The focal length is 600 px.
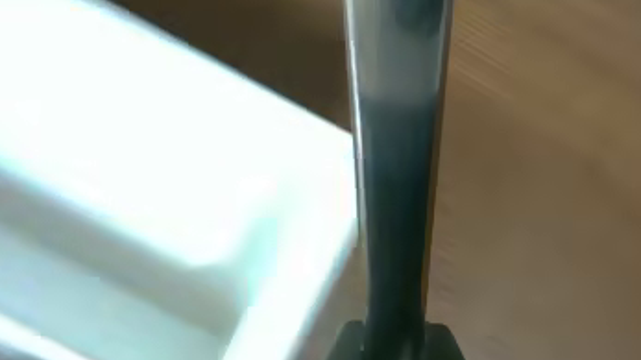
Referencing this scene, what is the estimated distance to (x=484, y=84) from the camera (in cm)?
26.0

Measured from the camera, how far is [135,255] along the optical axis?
0.272 m

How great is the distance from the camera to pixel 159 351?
0.263 m

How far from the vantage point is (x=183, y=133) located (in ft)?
0.884

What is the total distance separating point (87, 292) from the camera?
0.274 meters

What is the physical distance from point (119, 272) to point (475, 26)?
0.189 meters

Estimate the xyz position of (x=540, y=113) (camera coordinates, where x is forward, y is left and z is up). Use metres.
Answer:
(0.258, -0.099, 0.030)

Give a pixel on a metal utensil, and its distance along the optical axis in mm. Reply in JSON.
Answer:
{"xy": [399, 82], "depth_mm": 62}

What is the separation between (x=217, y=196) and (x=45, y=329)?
0.303 ft

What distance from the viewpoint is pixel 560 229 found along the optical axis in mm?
258

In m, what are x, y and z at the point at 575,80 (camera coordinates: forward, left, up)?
(0.256, -0.115, 0.045)

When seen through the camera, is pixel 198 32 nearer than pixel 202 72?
No

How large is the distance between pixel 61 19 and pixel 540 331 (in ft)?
0.755

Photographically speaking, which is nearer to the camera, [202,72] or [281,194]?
[202,72]

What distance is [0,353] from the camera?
0.913ft

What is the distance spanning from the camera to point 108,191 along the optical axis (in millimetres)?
273

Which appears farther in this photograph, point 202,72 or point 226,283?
point 226,283

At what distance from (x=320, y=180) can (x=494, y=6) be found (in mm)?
118
